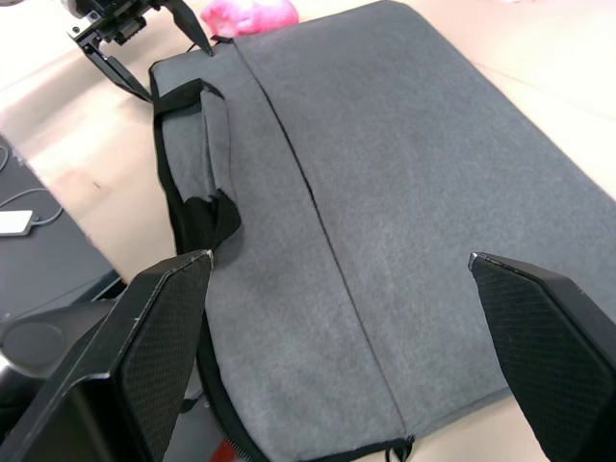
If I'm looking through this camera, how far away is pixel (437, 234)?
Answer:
251 millimetres
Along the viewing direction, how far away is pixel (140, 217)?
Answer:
288 millimetres
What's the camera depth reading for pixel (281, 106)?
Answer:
320 millimetres
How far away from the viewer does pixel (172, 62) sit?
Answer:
372 millimetres
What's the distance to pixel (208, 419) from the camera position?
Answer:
201 millimetres
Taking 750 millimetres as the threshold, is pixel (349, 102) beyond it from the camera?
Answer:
no
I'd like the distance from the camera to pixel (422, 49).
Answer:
350 millimetres
